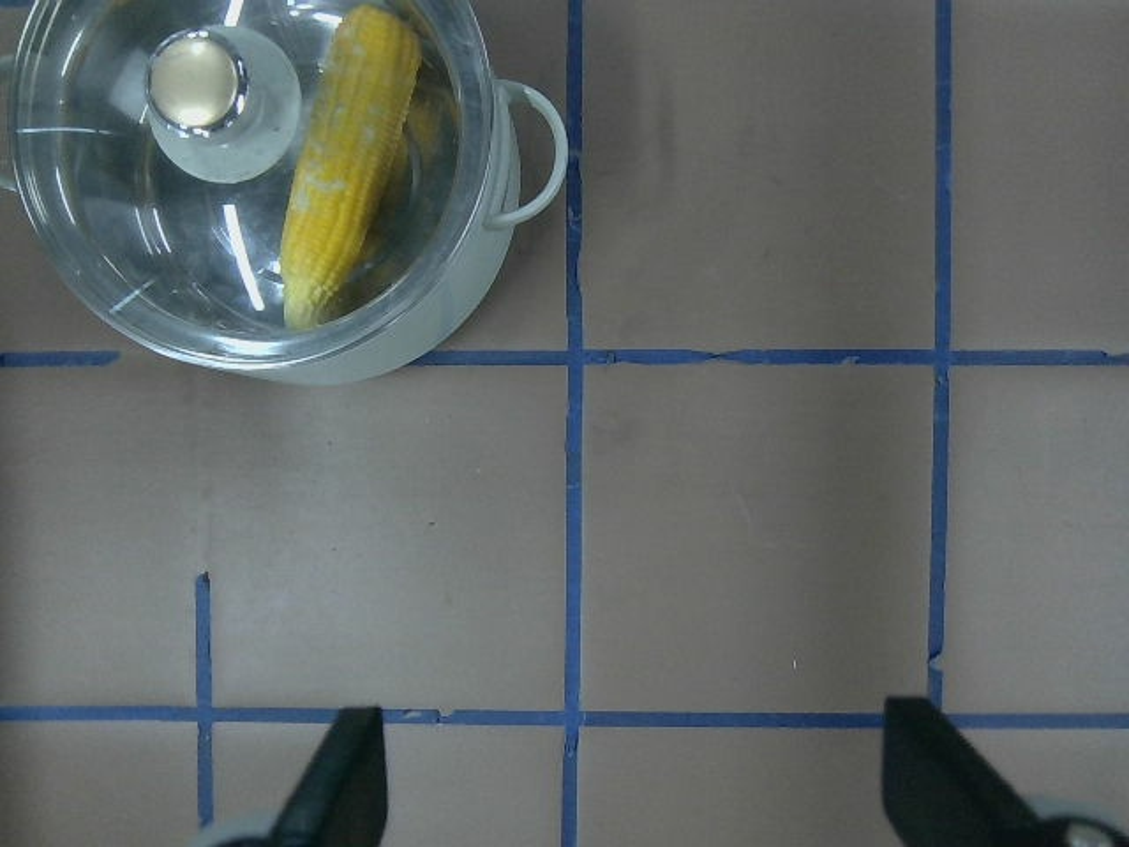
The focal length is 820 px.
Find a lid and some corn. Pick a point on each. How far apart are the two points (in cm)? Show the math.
Lid: pixel (108, 247), depth ≈ 42.3 cm
Corn: pixel (355, 159), depth ≈ 43.6 cm
Offset in the image plane ≈ 13.4 cm
Depth offset = 43.6 - 42.3 = 1.3 cm
Straight-line distance = √(offset in the image plane² + depth offset²) = √(13.4² + 1.3²) = 13.5 cm
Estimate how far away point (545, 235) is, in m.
0.53
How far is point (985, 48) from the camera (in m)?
0.52
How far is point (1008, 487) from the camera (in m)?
0.53
